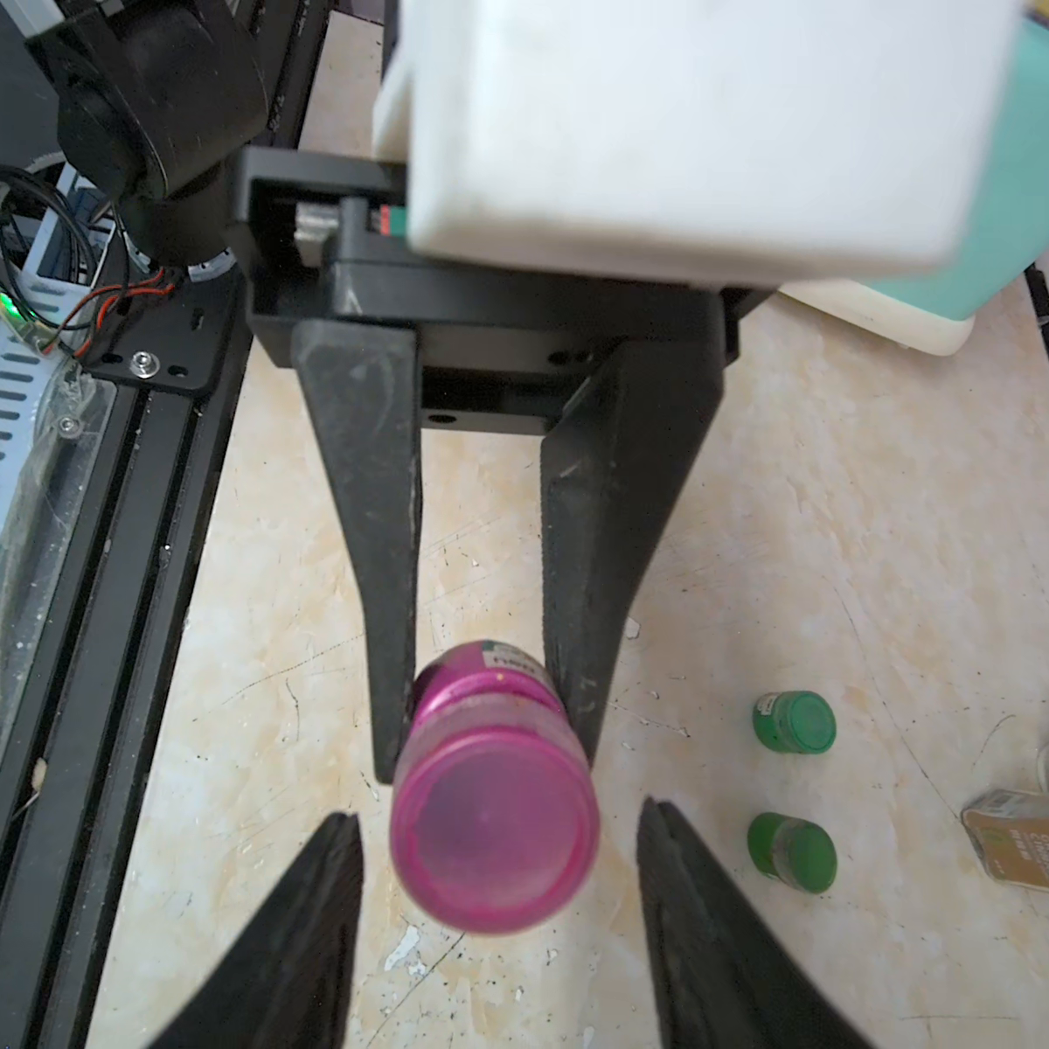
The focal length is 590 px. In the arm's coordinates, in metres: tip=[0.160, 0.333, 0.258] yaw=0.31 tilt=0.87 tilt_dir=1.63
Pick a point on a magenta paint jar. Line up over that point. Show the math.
Magenta paint jar: at (496, 806)
Where the gripper would land: (500, 841)
Error right in the picture: about 0.000 m
Error up in the picture: about 0.005 m
Picture right, in the arm's axes = (cos(yaw), sin(yaw)) = (cos(0.31), sin(0.31)) = (0.952, 0.305)
Picture up, in the arm's axes = (-sin(yaw), cos(yaw)) = (-0.305, 0.952)
Move = error right * picture right + error up * picture up = 0.000 * (0.952, 0.305) + 0.005 * (-0.305, 0.952) = (-0.002, 0.005) m
Goal = tip + move = (0.160, 0.333) + (-0.002, 0.005) = (0.158, 0.338) m
Length of the move = sqrt((-0.002)^2 + 0.005^2) = 0.005 m
Lined up to begin with (within 0.02 m)? 0.005 < 0.02, so yes
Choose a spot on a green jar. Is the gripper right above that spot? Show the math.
Green jar: at (794, 723)
Where the gripper would land: (500, 841)
Error right in the picture: about 0.239 m
Error up in the picture: about 0.029 m
Picture right, in the arm's axes = (cos(yaw), sin(yaw)) = (cos(0.31), sin(0.31)) = (0.952, 0.305)
Picture up, in the arm's axes = (-sin(yaw), cos(yaw)) = (-0.305, 0.952)
Move = error right * picture right + error up * picture up = 0.239 * (0.952, 0.305) + 0.029 * (-0.305, 0.952) = (0.219, 0.101) m
Goal = tip + move = (0.160, 0.333) + (0.219, 0.101) = (0.379, 0.434) m
Length of the move = sqrt(0.219^2 + 0.101^2) = 0.241 m
Lined up (within 0.02 m)? 0.241 >= 0.02, so no
